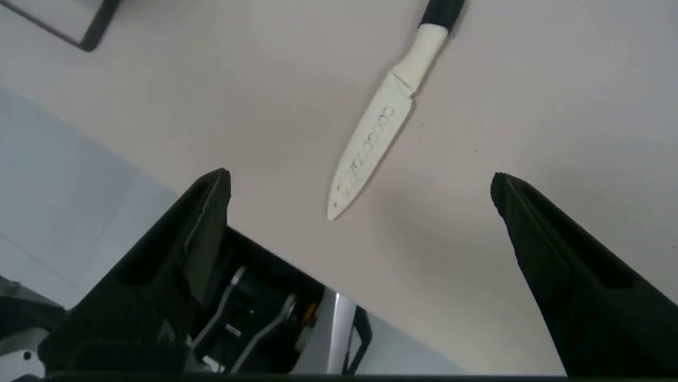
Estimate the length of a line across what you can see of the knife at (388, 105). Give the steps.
Real size ≈ 2.8 cm
Opposite edges: (373, 96), (407, 116)
Size in the image = sqrt((407 - 373)^2 + (116 - 96)^2) = 39 px
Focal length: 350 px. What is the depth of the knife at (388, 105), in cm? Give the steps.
Distance from the camera = focal length * real size / size in the image = 350 * 2.8 / 39 = 25.1 cm
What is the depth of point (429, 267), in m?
0.244
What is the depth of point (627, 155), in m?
0.226
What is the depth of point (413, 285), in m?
0.246
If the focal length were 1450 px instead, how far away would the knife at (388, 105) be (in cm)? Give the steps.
Distance from the camera = focal length * real size / size in the image = 1450 * 2.8 / 39 = 104.1 cm
